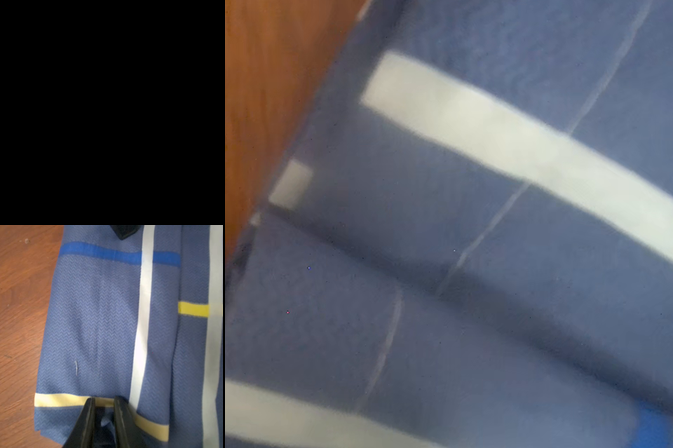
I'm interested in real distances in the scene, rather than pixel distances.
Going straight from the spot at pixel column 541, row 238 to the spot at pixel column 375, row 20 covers 45 millimeters.
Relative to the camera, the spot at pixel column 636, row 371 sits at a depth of 110 millimeters.
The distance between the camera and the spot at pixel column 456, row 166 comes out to 83 millimeters.
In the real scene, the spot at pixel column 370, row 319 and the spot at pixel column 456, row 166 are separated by 27 millimeters, point to point.
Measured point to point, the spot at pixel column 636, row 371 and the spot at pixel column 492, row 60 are 66 millimeters apart.
